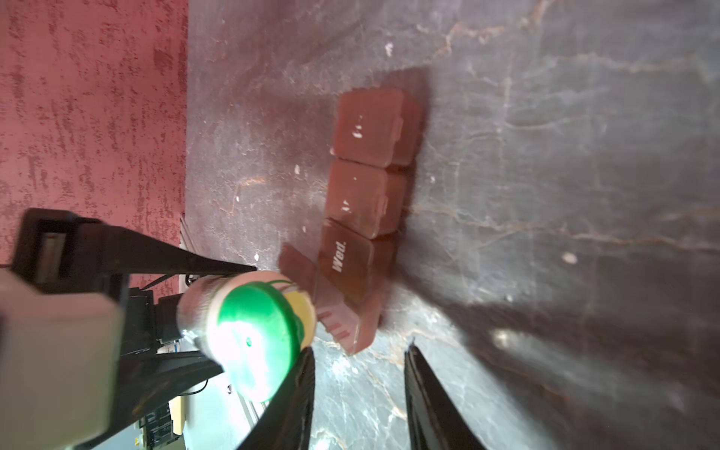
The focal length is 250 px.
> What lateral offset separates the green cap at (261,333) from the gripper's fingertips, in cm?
left: 3.3
